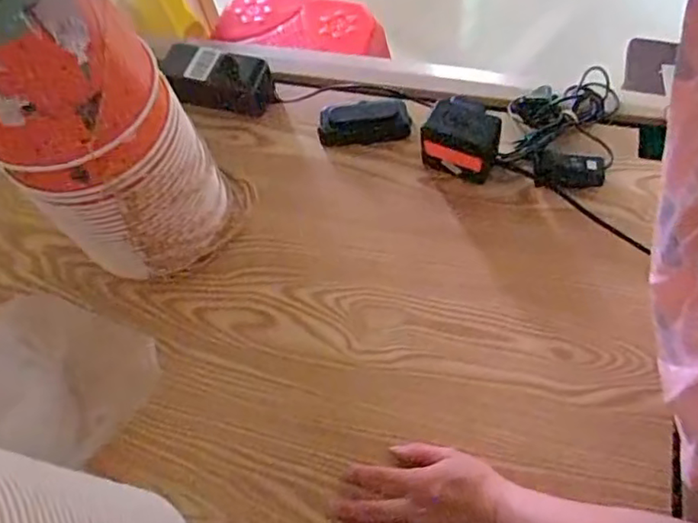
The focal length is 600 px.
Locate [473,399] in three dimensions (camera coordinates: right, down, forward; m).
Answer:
(0.118, 0.130, 0.565)

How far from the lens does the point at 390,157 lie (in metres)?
0.70

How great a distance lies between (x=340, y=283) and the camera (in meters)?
0.64

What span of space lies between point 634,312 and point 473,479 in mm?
238

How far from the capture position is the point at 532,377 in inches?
22.51

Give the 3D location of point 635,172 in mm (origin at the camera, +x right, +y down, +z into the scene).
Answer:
(317, -98, 653)

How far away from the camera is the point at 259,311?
62.8 cm

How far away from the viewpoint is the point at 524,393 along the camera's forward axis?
566 mm

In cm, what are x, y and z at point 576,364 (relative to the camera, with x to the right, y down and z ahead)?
(22.0, 9.9, 57.3)

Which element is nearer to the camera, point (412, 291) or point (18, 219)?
point (412, 291)

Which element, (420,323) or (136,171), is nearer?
(136,171)

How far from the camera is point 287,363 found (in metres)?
0.60

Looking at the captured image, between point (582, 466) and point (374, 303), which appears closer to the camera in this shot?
point (582, 466)

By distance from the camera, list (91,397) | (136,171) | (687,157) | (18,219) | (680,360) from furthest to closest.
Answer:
(18,219), (91,397), (136,171), (680,360), (687,157)

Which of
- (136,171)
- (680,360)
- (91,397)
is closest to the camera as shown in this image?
(680,360)

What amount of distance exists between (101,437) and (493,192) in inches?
18.46

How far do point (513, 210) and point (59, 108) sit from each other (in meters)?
0.44

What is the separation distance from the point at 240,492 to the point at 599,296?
39.4 cm

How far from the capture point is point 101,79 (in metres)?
0.46

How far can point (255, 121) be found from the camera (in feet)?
2.43

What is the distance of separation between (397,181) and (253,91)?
0.662 ft

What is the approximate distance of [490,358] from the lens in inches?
22.96

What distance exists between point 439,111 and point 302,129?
176 millimetres
